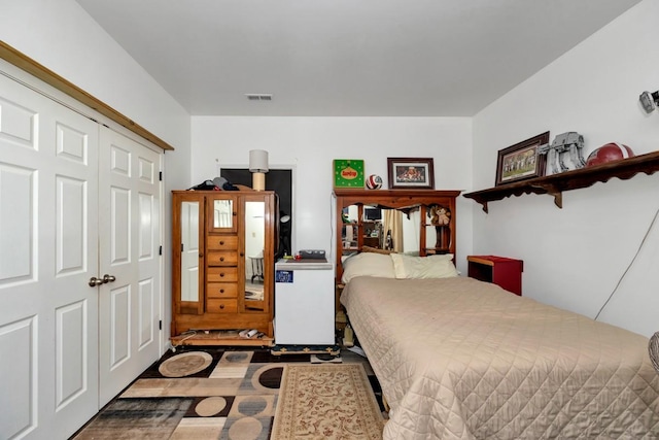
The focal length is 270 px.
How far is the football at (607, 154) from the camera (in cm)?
173.5
